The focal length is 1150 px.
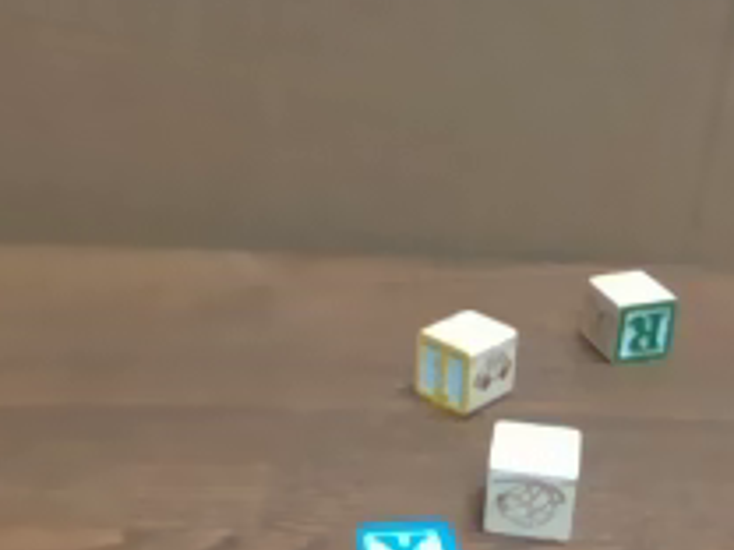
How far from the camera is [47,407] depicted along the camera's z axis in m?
0.470

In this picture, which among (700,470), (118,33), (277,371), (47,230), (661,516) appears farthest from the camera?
(47,230)

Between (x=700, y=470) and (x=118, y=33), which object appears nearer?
(x=700, y=470)

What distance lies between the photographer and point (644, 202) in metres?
0.617

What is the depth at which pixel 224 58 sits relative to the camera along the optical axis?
60.3 cm

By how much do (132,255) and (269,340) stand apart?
125mm

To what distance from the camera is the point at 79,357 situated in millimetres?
510

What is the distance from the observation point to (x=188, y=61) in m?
0.605

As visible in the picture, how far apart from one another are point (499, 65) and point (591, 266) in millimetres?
115

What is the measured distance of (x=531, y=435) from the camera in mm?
400

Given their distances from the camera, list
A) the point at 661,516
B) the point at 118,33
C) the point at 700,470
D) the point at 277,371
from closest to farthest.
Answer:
the point at 661,516, the point at 700,470, the point at 277,371, the point at 118,33

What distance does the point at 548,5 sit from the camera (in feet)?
1.903

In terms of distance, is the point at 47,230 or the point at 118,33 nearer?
the point at 118,33

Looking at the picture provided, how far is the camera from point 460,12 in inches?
22.98

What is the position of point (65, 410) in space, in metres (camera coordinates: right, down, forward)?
(-0.124, 0.056, 0.467)

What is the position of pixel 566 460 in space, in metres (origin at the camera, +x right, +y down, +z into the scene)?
(0.068, 0.064, 0.388)

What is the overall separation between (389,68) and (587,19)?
0.100 m

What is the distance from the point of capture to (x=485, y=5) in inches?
22.92

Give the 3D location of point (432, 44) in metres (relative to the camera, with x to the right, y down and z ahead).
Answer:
(0.033, -0.114, 0.591)

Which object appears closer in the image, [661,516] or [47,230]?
[661,516]

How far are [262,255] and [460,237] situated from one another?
10.8 centimetres

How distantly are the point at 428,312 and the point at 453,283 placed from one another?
37 millimetres
